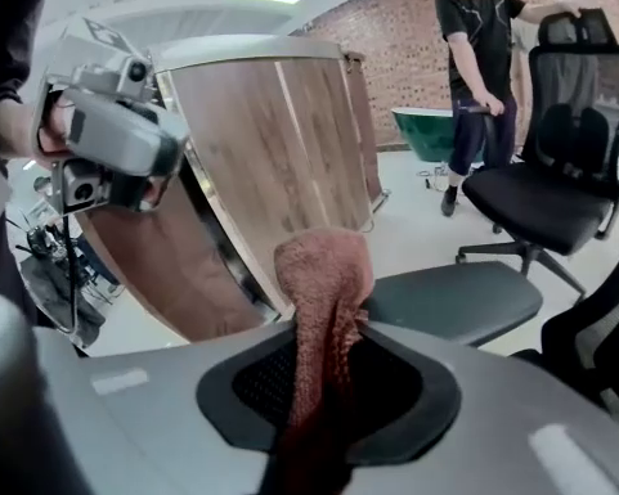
Guess how far the reddish cloth at (x=322, y=292) is from the lens. Report lengths in cm. A rough figure will do. Answer: Around 10 centimetres.
Please estimate how far the surface at (x=247, y=211) lies from the reddish cloth at (x=322, y=292). Report lengths in cm. A rough figure will do. Answer: 51 centimetres
How far does the surface at (x=429, y=160) lie from the point of view of this shot (cm)? A rough figure will do. Answer: 194 centimetres from the camera.
What depth does the camera see the surface at (x=247, y=211) at (cm)? A rough figure will do. Answer: The camera is 56 centimetres from the surface at (x=247, y=211).
Is it the surface at (x=394, y=94) or the surface at (x=196, y=158) that's closer to the camera? Answer: That's the surface at (x=196, y=158).
